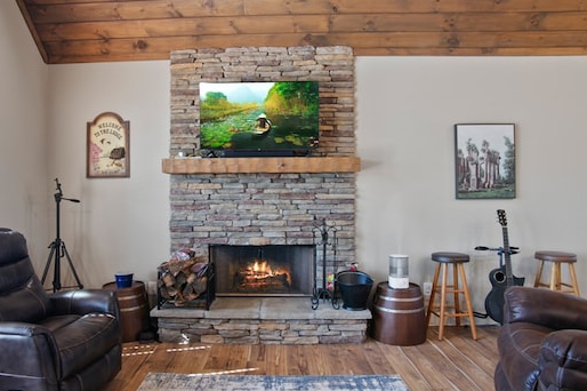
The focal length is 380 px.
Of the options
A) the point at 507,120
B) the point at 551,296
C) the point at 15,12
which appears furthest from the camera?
the point at 507,120

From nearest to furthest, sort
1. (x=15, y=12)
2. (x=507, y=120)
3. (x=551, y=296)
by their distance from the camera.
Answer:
(x=551, y=296)
(x=15, y=12)
(x=507, y=120)

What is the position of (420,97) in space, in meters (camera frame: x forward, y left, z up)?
(3.89, -1.24, 0.96)

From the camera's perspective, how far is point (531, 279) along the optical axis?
3969mm

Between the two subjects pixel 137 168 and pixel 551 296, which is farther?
pixel 137 168

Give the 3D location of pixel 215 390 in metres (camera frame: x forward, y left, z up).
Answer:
(2.47, 0.51, -1.27)

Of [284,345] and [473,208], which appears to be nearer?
[284,345]

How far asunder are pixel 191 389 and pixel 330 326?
134cm

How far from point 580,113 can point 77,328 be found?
15.5ft

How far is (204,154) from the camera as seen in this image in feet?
11.9

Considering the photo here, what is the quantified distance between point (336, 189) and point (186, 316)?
5.95 feet

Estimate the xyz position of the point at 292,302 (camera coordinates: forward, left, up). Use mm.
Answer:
(3652, 12, -1012)

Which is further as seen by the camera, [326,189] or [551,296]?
[326,189]

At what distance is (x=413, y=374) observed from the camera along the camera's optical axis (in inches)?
111

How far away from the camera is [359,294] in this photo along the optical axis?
3.38 meters

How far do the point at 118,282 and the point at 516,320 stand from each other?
10.0 ft

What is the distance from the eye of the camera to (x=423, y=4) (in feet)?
11.6

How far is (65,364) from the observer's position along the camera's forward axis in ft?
6.58

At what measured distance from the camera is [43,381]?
1930mm

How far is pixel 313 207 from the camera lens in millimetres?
3783

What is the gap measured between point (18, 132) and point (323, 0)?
301 centimetres

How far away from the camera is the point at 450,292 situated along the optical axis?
353 centimetres

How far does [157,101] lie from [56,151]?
1157 millimetres
